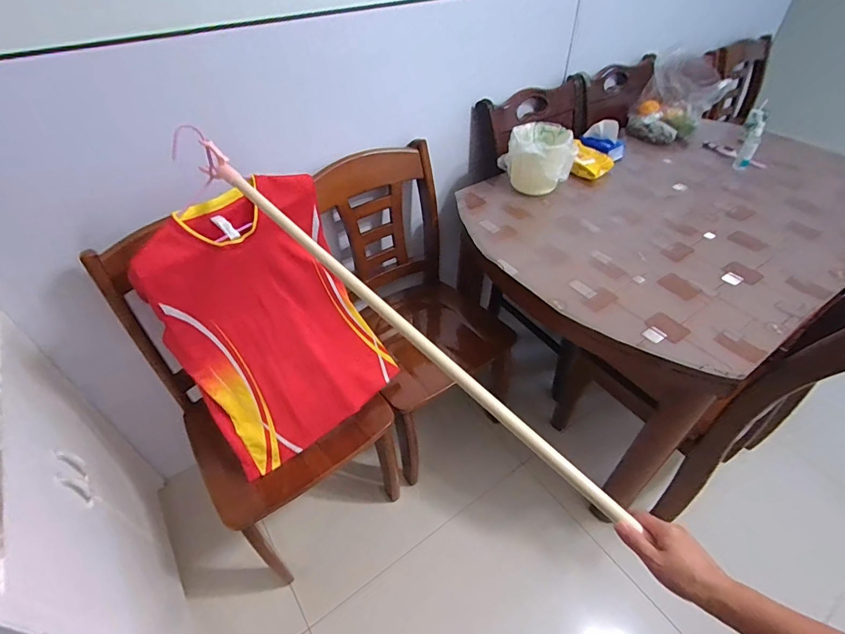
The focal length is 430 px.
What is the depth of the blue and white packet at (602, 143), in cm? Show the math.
Opposite edges: (583, 134), (623, 156)
Real size ≈ 14.7 cm
Apparent size = sqrt((623 - 583)^2 + (156 - 134)^2) = 46 px
Depth = focal length * real size / apparent size = 430 * 14.7 / 46 = 137.4 cm
